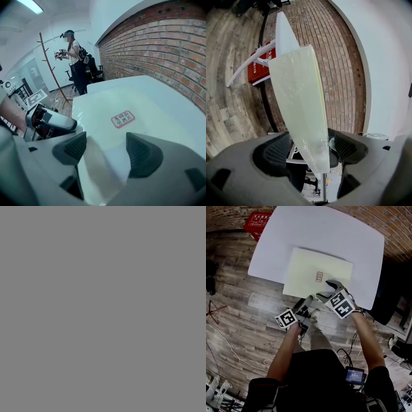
> How far does the spot at [349, 84] lie from the point of view of this shot in cm? Leave out the unit.
62.8
> what's the real distance the spot at [337, 103] to the spot at [332, 98]
[cm] Leave out the unit.
9.5
> what is distance between the spot at [334, 125] and the spot at [349, 84]
[cm] Leave out the unit.
58.0
> Could you tell me how far apart the spot at [337, 70] and the spot at [363, 74] really are in cm? Leave out the unit.
36.4
> I want to know how far the spot at [363, 74] is from the camera. [cm] Leave out the unit.
57.0
> Tell me how far into the scene the spot at [354, 72] sits, measured from the camera. [cm] Leave out the unit.
58.5
